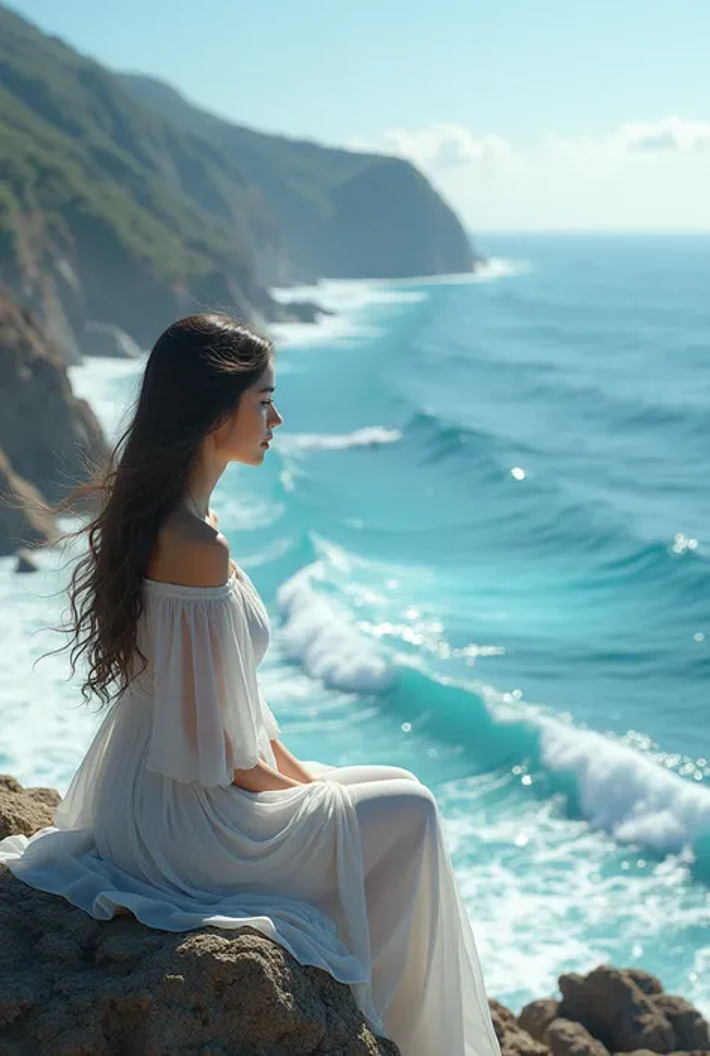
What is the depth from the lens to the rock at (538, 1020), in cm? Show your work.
Opposite edges: (556, 999), (532, 1037)
Real size parallel to the image plane ~ 27.1 cm
Apparent size = sqrt((556 - 532)**2 + (1037 - 999)**2) = 45 px
Focal length ~ 1320 px
Distance from the camera = focal length * real size / apparent size = 1320 * 27.1 / 45 = 794.9 cm
